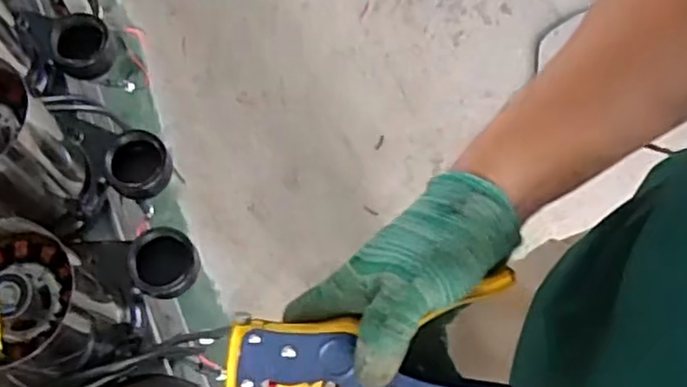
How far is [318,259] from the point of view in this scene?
139.7cm

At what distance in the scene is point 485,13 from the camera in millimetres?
1616

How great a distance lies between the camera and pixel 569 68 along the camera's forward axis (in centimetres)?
39.6

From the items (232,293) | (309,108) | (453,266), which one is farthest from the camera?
(309,108)

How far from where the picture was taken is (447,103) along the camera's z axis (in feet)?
5.04

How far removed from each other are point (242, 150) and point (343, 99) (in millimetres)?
257

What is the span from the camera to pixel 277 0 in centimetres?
154.0

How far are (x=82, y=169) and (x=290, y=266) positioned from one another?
0.82m

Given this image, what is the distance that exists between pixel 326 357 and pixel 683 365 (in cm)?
17.8

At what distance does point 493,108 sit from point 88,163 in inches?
42.38

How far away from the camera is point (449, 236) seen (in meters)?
0.36

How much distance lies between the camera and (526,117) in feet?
1.26

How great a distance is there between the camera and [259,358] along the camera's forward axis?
38.0cm

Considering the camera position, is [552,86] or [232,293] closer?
[552,86]

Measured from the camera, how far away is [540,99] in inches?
15.26

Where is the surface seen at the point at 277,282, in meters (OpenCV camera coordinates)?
(-0.133, 0.177, 1.365)

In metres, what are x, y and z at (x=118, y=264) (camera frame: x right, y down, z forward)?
(-0.187, 0.059, 0.563)

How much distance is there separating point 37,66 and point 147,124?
86.8cm

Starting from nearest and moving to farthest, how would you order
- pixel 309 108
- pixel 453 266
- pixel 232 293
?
pixel 453 266 < pixel 232 293 < pixel 309 108

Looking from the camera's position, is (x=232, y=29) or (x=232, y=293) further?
(x=232, y=29)

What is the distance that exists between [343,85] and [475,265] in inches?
47.06

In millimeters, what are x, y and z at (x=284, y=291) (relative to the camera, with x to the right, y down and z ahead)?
(-118, 196, 1367)

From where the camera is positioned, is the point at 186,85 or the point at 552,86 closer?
the point at 552,86
